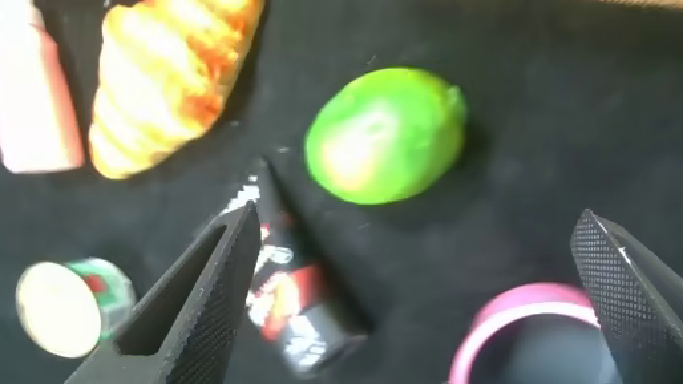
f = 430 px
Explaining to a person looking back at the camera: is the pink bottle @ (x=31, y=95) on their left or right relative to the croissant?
Right
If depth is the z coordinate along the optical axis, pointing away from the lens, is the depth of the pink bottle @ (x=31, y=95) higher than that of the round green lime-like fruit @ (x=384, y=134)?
Yes
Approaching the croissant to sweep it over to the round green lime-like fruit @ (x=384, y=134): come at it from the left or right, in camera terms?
Left
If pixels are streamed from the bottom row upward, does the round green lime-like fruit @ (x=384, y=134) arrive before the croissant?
Yes
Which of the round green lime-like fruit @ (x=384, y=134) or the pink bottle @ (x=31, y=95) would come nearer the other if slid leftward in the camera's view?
The round green lime-like fruit
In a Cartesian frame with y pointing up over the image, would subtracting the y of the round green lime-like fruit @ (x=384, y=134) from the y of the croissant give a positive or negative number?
Positive
